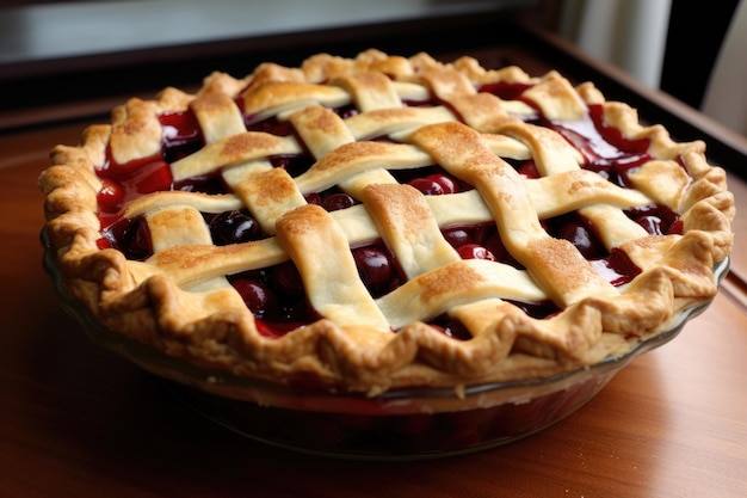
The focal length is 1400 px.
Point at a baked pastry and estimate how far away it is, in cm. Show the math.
Pixel: (388, 222)
Edges: (49, 217), (727, 227)
Size in pixels = sqrt((727 - 49)**2 + (227 - 217)**2) = 678 px
Real size ~ 25.3 cm
Distance from the camera = focal length * real size / size in pixels = 1400 * 25.3 / 678 = 52.2 cm
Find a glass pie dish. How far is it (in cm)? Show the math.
Pixel: (371, 413)
Edges: (61, 303), (705, 308)
Size in pixels = sqrt((705 - 61)**2 + (308 - 303)**2) = 644 px
Real size ~ 21.8 cm
Distance from the camera = focal length * real size / size in pixels = 1400 * 21.8 / 644 = 47.4 cm
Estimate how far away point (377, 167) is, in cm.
54.9
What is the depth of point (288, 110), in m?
0.61
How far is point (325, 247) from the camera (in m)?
0.50
